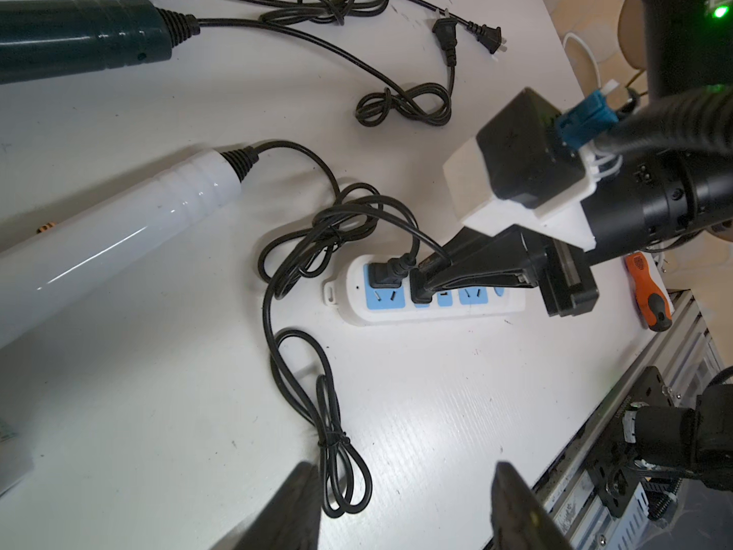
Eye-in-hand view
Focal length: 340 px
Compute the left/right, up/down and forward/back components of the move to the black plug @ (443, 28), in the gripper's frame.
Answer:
right 4.3 cm; up 15.7 cm; forward 40.8 cm
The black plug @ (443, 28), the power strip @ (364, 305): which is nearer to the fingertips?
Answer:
the power strip
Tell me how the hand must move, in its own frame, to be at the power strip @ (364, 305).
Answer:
left 3.1 cm; down 4.3 cm; forward 16.6 cm
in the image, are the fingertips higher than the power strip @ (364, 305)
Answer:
no
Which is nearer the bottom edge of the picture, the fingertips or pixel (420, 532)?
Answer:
pixel (420, 532)
